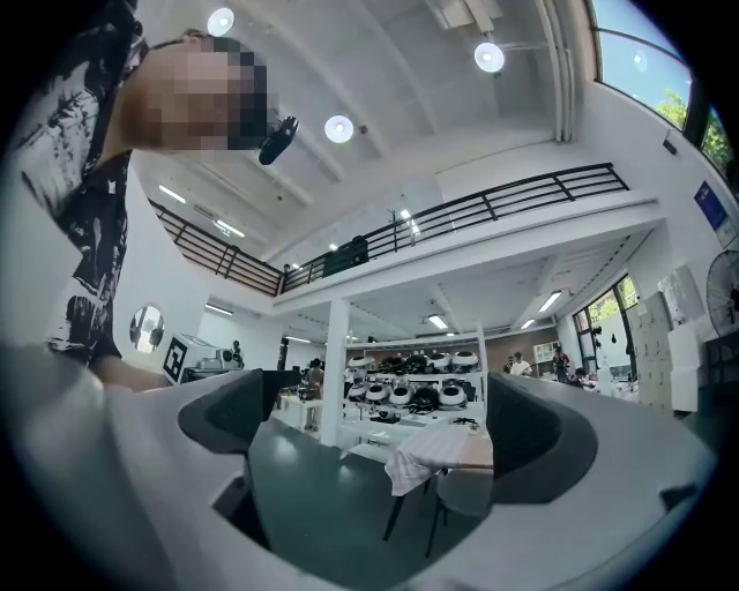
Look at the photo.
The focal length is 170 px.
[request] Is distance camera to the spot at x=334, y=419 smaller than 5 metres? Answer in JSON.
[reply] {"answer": true}
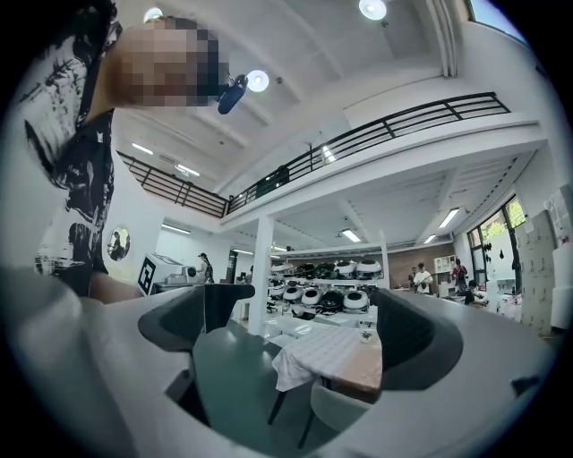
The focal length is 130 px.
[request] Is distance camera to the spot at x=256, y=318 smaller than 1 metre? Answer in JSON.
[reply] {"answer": false}
